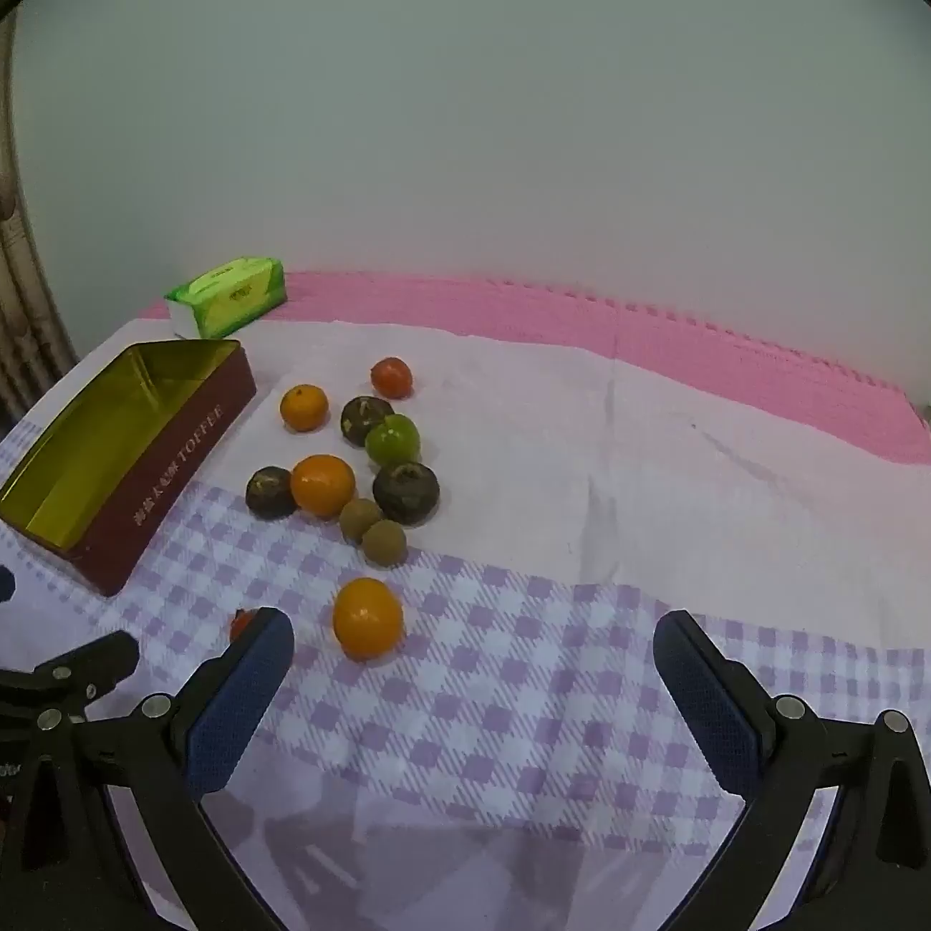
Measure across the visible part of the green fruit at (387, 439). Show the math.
Real size ≈ 3.6 cm
Endpoints: (364, 444), (419, 434)
Size in the image = √((419 − 364)² + (444 − 434)²) = 56 px
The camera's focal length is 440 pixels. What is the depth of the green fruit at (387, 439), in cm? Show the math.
Distance = focal length × real size ÷ size in the image = 440 × 3.6 ÷ 56 = 28.3 cm
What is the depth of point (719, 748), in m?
0.067
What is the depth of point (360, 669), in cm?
20.3
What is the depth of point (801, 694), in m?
0.184
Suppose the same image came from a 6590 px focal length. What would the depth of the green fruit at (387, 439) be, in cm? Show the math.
Distance = focal length × real size ÷ size in the image = 6590 × 3.6 ÷ 56 = 423.6 cm
